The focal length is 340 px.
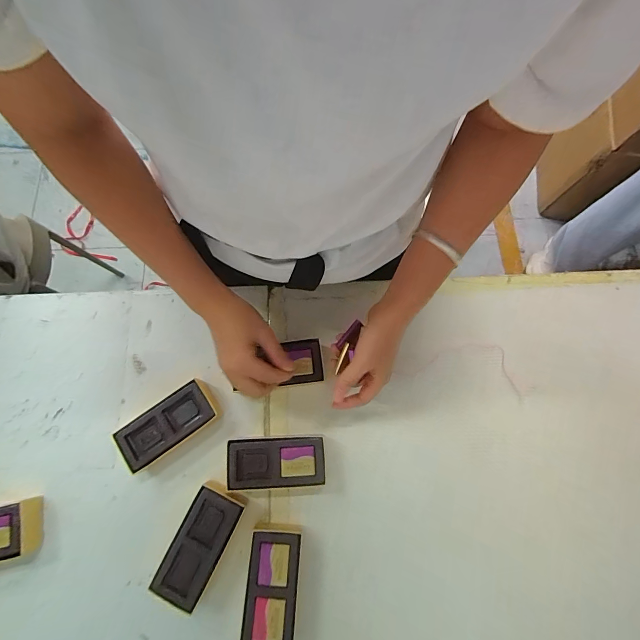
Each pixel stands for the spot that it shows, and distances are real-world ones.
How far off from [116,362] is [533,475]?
0.554 m

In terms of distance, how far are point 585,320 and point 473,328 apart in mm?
171

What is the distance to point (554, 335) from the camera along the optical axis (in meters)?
0.476

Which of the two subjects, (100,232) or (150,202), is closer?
(150,202)

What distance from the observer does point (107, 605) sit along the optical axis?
0.379m

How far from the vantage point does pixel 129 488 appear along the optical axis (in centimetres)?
41.1

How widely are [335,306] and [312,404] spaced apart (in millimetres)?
137

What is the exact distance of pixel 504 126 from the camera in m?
0.270

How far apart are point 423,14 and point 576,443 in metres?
0.498

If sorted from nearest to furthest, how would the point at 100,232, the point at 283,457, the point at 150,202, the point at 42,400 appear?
1. the point at 150,202
2. the point at 283,457
3. the point at 42,400
4. the point at 100,232

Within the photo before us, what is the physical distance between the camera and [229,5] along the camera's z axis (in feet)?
0.495

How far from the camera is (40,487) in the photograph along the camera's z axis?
40.7 centimetres

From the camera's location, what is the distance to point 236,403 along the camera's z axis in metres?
0.440

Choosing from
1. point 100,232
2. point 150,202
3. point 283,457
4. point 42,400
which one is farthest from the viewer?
point 100,232

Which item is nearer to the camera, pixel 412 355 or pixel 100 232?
pixel 412 355

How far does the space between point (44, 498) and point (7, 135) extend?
5.281ft

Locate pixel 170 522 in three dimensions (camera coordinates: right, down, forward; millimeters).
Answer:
(-177, 241, 402)

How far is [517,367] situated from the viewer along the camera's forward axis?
1.504 feet

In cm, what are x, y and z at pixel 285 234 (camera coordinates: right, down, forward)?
(-3.0, -7.4, 29.5)

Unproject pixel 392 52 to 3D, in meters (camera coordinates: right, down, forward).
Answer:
(0.034, -0.126, 0.160)

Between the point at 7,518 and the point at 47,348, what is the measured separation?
198 mm

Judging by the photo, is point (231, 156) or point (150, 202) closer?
point (231, 156)

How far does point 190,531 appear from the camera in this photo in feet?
1.226
